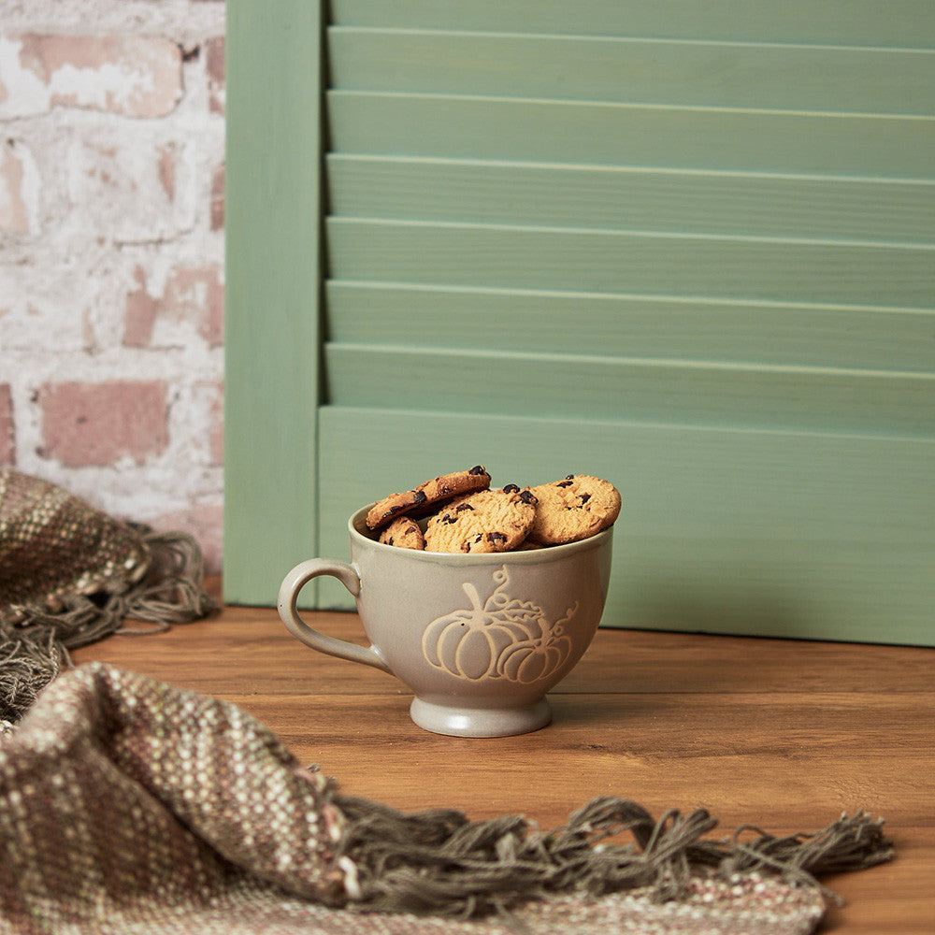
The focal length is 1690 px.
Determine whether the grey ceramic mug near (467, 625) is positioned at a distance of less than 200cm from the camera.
yep
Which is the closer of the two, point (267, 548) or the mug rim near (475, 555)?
the mug rim near (475, 555)
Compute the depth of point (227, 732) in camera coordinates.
69.4cm
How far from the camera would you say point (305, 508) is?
98.6cm
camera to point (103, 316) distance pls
106.8cm
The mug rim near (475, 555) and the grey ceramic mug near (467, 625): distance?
3.4cm
